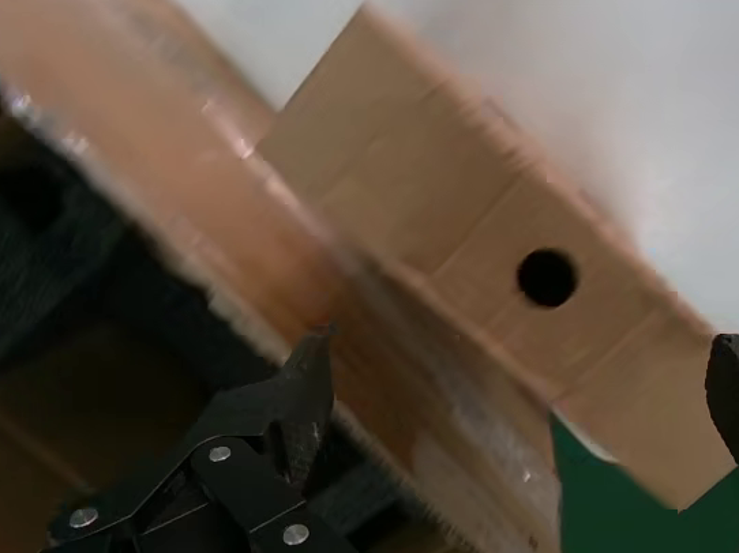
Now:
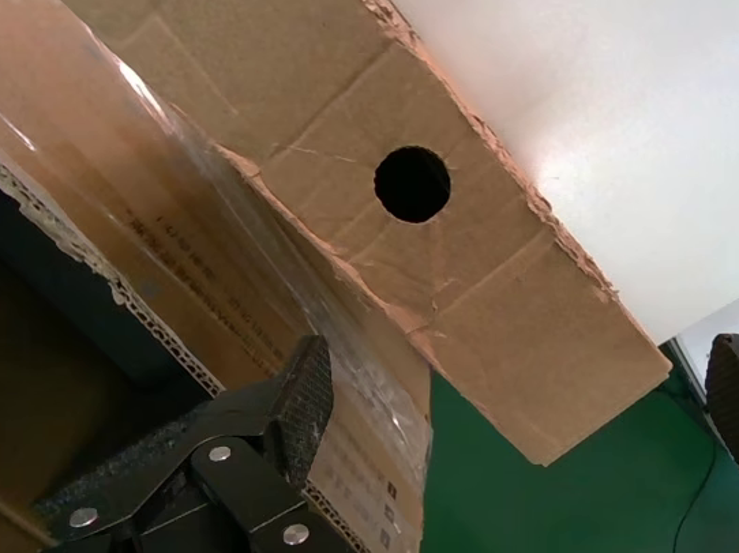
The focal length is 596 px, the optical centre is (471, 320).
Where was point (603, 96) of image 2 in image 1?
[690, 156]
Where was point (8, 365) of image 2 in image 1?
hidden
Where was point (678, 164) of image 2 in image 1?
out of view
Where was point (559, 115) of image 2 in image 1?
[651, 179]
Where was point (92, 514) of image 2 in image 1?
on the gripper
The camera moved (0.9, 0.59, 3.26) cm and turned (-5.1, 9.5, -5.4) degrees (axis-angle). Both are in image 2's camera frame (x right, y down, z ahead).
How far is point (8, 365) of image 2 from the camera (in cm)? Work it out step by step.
In image 1: hidden, so can't triangulate
Depth by eye ≈ 41.8 cm
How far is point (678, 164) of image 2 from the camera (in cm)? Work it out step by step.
In image 1: out of view, so can't triangulate
Depth by eye ≈ 37.5 cm
